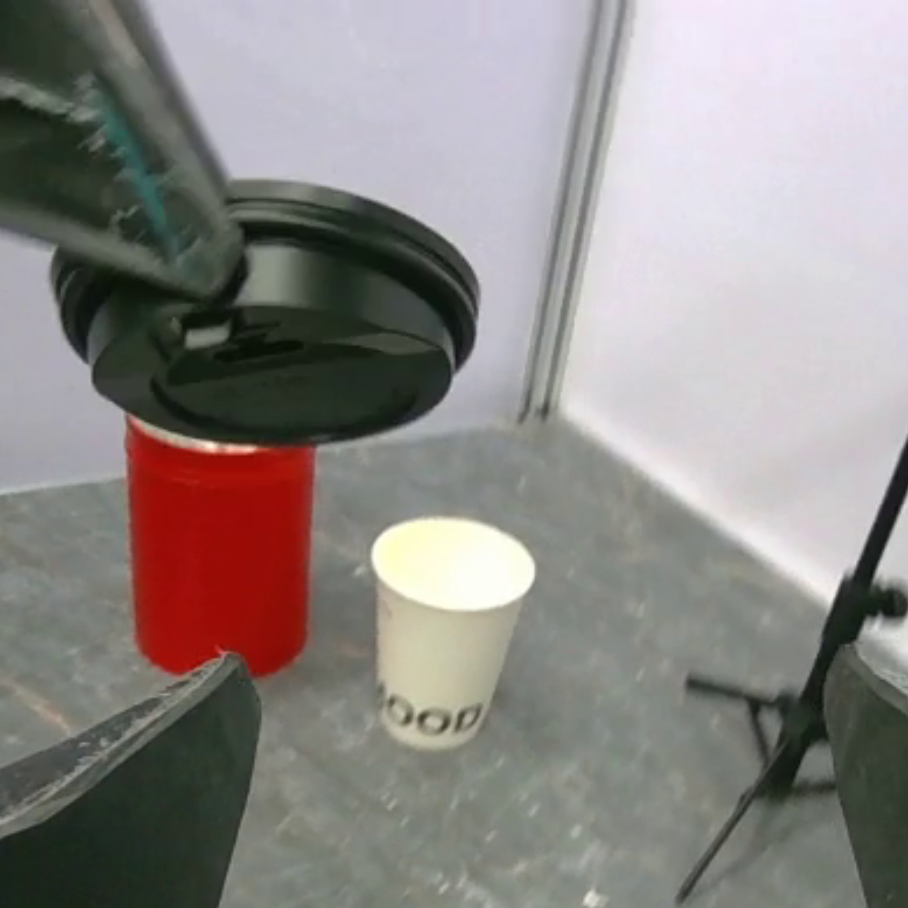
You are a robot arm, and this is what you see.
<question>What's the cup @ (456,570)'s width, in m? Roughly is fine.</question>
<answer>Roughly 0.07 metres.</answer>
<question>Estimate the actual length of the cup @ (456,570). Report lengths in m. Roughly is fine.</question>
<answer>around 0.13 metres</answer>
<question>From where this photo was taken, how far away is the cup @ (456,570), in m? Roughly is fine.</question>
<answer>The cup @ (456,570) sits about 0.55 metres away.</answer>
